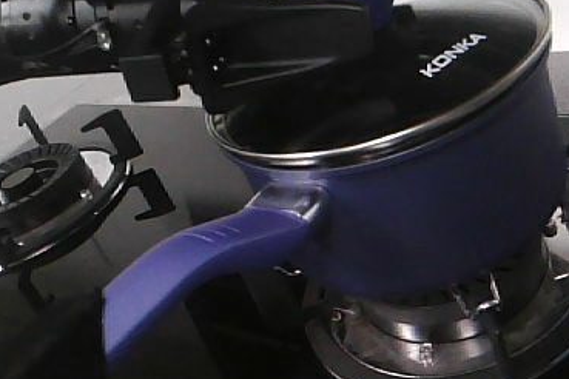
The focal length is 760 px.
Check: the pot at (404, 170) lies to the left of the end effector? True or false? false
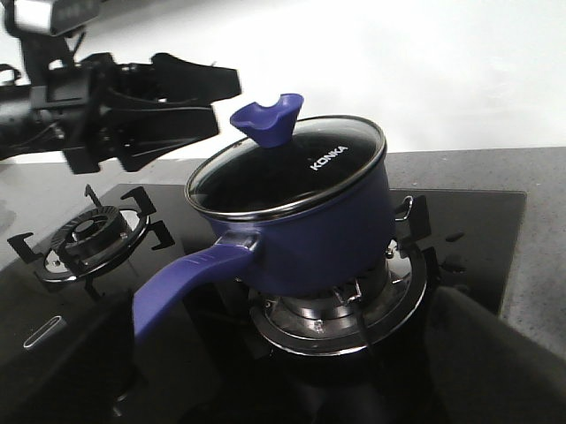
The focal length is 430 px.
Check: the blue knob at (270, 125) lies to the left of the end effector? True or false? true
